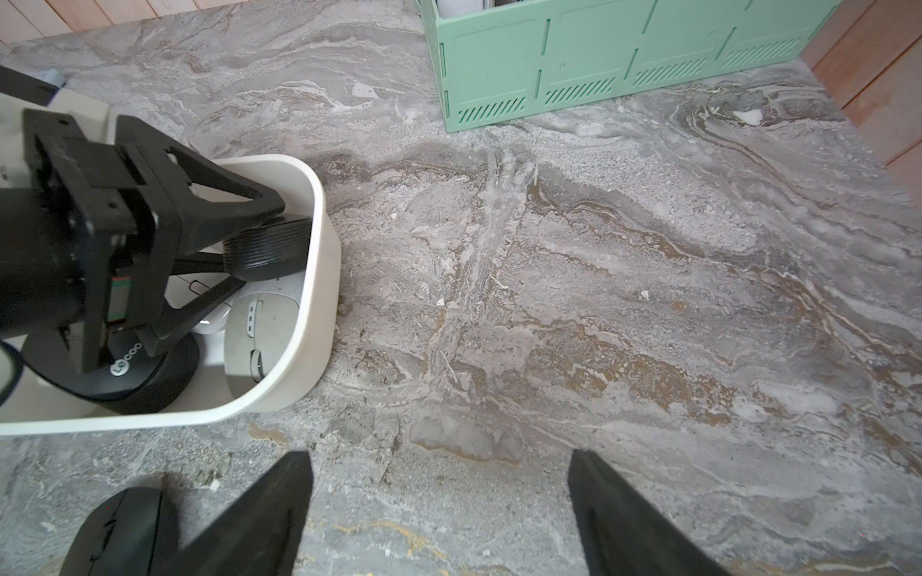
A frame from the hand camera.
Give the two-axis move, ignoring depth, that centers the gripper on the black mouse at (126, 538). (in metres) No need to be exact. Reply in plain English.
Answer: About 0.18 m left and 0.11 m down.
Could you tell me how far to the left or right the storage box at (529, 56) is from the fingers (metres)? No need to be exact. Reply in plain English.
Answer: Should be 0.07 m right.
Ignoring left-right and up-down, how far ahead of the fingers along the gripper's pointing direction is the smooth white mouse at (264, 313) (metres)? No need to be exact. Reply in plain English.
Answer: Approx. 0.12 m.
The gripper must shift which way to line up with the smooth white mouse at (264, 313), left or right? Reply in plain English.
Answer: Left, no doubt.
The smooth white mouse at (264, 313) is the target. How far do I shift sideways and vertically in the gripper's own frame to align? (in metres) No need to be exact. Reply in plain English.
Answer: Go 0.12 m left and 0.02 m down.
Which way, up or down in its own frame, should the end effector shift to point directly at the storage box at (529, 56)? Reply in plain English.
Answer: The gripper should go up.
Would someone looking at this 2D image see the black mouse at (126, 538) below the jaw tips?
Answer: Yes.
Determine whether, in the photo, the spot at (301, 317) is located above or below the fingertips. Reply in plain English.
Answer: The spot at (301, 317) appears above the fingertips in the photo.
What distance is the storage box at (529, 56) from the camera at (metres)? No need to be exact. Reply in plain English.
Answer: Approximately 0.26 m.
